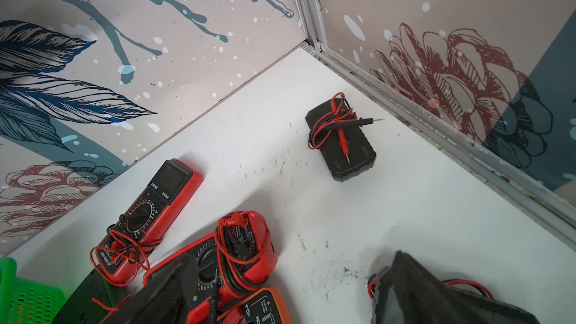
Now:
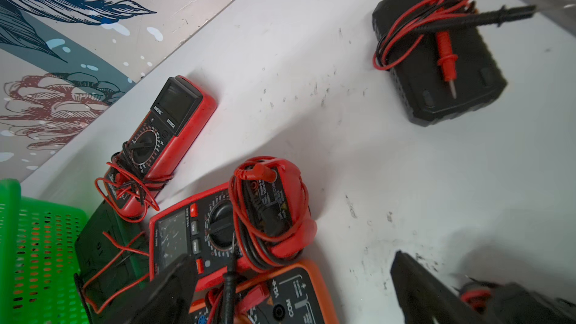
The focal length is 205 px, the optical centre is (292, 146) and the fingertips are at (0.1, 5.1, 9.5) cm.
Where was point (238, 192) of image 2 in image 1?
[221, 236]
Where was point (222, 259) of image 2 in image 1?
[207, 291]
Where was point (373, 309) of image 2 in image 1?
[321, 317]
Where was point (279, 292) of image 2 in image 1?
[250, 312]
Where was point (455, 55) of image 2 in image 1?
[346, 141]
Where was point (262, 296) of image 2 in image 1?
[238, 316]
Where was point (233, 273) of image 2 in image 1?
[216, 297]
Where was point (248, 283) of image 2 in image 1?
[226, 312]
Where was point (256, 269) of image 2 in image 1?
[233, 294]
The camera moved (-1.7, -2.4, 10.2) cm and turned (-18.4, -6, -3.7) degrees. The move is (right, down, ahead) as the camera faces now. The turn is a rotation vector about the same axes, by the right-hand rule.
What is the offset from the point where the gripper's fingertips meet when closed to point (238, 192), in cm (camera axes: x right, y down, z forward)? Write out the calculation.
Match in image 1: (221, 236)
Lens distortion: small, but non-square pixels can throw off triangulation
Depth by eye ≈ 16.9 cm
Right of the camera ≈ -4.5 cm
Down from the camera ≈ 3.6 cm
Offset = (right, down, depth) - fingertips = (-4.5, 3.6, 16.9) - (0.1, 5.1, 9.5) = (-4.6, -1.5, 7.4) cm
Between the fingers? no
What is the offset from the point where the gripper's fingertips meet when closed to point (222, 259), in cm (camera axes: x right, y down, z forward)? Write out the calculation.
Match in image 1: (207, 291)
Lens distortion: small
Without the rotation = (207, 291) rotated by (18.4, 6, 3.7) degrees = (236, 201)
Shift in y = 201 - 259 = -58 px
Pixels from centre = 201 - 146 = 55 px
Depth = (focal length × move down - pixels from centre × move ahead) / shift = (205 × (-2.4) - 55 × 10.2) / (-58) = (-492 - 561) / (-58) = -1053 / (-58) = 18.2 cm
Right of the camera ≈ -6.2 cm
Down from the camera ≈ 9.4 cm
Offset = (right, down, depth) - fingertips = (-6.2, 9.4, 18.2) - (0.1, 5.1, 9.5) = (-6.3, 4.3, 8.7) cm
Between the fingers? no
